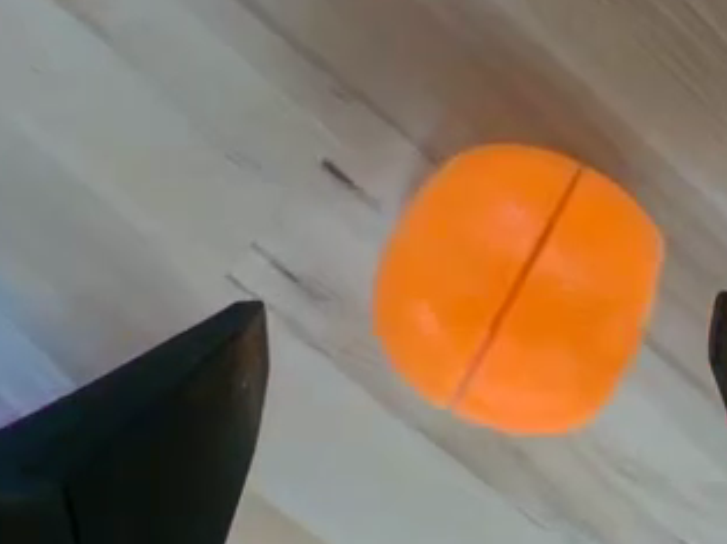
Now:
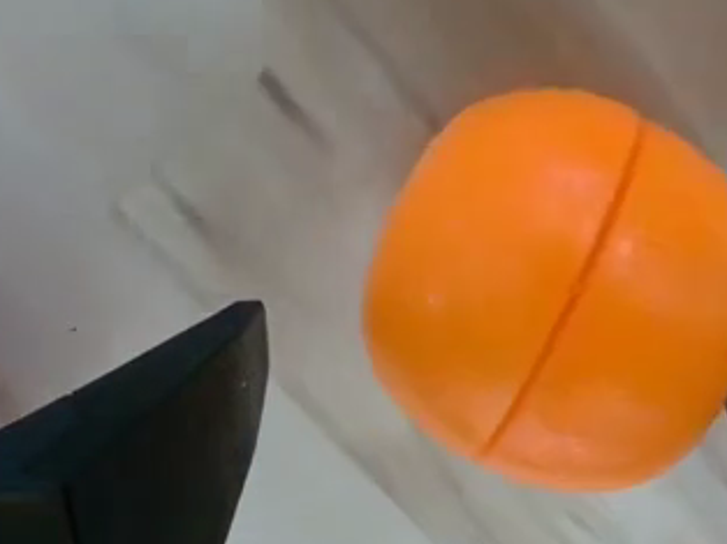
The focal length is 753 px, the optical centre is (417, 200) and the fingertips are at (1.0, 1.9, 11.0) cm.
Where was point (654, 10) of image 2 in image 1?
[607, 66]
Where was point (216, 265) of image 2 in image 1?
[317, 312]
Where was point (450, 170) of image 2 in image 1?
[428, 212]
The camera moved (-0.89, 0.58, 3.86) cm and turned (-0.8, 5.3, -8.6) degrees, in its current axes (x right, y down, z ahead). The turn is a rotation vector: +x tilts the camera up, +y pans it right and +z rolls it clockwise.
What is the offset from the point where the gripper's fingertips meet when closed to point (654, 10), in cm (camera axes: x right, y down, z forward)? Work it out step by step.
Same point in image 1: (607, 66)
Lens distortion: small
Without the rotation = (607, 66) rotated by (0.8, -5.3, 8.6) degrees = (553, 82)
Shift in x = 553 - 654 = -101 px
Pixels from centre = 553 - 417 = 136 px
Depth = (focal length × move right - pixels from centre × move ahead) / shift = (753 × (-0.89) - 136 × 3.86) / (-101) = (-670.17 - 524.96) / (-101) = -1195.13 / (-101) = 11.8 cm
Right of the camera = (x - centre x) × depth / focal length = (654 - 417) × 11.8 / 753 = 3.7 cm
Down from the camera = (y - centre y) × depth / focal length = (10 - 200) × 11.8 / 753 = -3.0 cm
Offset = (right, down, depth) - fingertips = (3.7, -3.0, 11.8) - (1.0, 1.9, 11.0) = (2.7, -4.9, 0.8) cm
Would closing now pinch that exact spot? no
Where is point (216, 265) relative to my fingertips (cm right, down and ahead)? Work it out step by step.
Same point in image 1: (317, 312)
Lens distortion: small, but the parallax is too slight for a reliable depth
Estimated depth ≈ 13.4 cm
Right of the camera = (x - centre x) × depth / focal length = (216 - 417) × 13.4 / 753 = -3.6 cm
Down from the camera = (y - centre y) × depth / focal length = (265 - 200) × 13.4 / 753 = 1.2 cm
Offset = (right, down, depth) - fingertips = (-3.6, 1.2, 13.4) - (1.0, 1.9, 11.0) = (-4.6, -0.7, 2.4) cm
Would closing now pinch that exact spot? no
